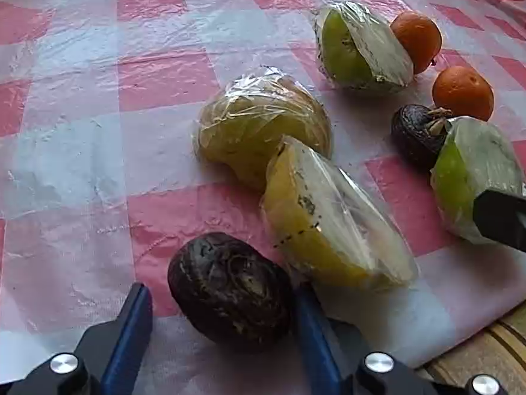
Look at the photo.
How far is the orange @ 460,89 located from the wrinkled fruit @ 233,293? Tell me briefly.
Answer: The distance from the orange @ 460,89 to the wrinkled fruit @ 233,293 is 18.0 centimeters.
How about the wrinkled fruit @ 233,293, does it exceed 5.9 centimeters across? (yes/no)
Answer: no
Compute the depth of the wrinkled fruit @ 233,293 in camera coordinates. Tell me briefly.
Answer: From where the picture was taken, the wrinkled fruit @ 233,293 is about 10.2 centimeters away.
